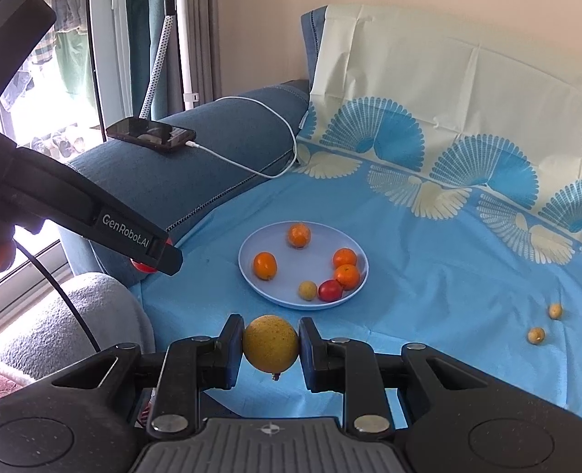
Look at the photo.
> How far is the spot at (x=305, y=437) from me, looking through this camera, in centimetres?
Around 5.4 cm
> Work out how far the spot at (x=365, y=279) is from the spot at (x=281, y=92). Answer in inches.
Around 23.3 in
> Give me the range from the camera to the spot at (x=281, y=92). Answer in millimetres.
Around 854 mm
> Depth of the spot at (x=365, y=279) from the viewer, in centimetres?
Around 48.7 cm
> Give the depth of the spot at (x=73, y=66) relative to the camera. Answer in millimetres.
Around 1711 mm
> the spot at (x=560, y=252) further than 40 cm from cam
Yes
